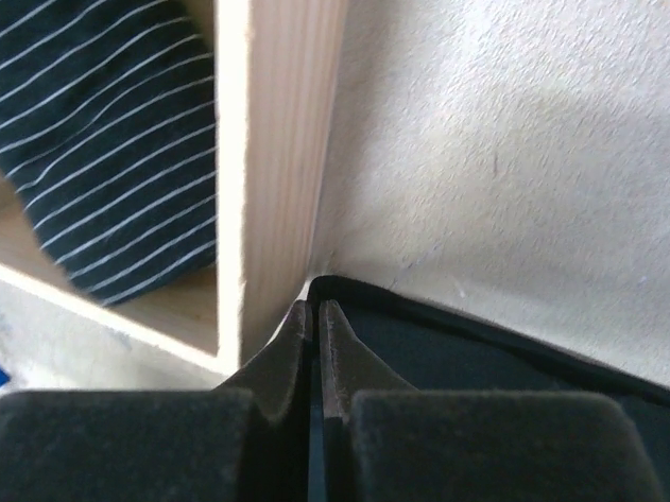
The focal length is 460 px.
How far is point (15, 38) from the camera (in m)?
0.10
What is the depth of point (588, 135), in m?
0.11
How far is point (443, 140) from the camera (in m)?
0.12
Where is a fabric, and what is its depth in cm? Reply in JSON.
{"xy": [80, 74], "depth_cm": 9.8}
